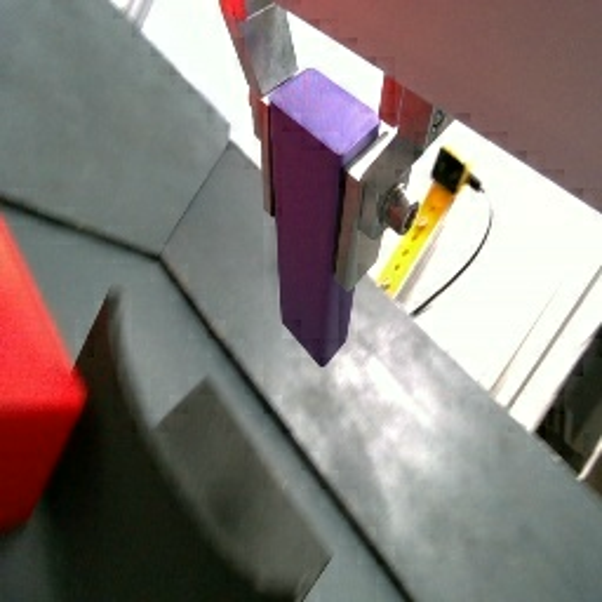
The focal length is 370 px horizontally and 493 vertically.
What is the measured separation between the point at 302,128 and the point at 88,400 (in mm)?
126

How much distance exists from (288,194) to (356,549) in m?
0.263

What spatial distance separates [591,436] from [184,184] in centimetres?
403.3

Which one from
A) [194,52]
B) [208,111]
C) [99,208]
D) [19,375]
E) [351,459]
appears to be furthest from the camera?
[194,52]

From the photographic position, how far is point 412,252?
1.706ft

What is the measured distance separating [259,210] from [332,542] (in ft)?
1.111

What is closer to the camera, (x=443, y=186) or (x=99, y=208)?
(x=99, y=208)

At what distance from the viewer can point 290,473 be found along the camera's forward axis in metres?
0.325

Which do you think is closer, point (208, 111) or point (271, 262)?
point (271, 262)

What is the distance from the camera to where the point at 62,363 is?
0.490 feet

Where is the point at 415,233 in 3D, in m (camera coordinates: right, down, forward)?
(0.172, -0.074, 0.521)

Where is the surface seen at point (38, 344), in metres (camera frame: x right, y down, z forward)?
(-0.103, 0.012, 0.148)

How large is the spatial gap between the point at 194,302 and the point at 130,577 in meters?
0.304

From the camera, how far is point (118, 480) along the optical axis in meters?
0.148

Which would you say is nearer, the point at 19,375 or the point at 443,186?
the point at 19,375

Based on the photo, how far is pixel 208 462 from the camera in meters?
0.229

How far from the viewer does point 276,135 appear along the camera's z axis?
12.6cm

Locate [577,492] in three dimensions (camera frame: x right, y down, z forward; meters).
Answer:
(0.285, 0.143, 0.367)

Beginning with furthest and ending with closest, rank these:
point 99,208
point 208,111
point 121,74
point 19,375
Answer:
point 208,111 → point 121,74 → point 99,208 → point 19,375

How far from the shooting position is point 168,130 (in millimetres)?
473

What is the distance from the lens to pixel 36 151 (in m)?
0.327

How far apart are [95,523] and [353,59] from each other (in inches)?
24.40

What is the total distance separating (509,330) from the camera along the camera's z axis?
50.4 cm
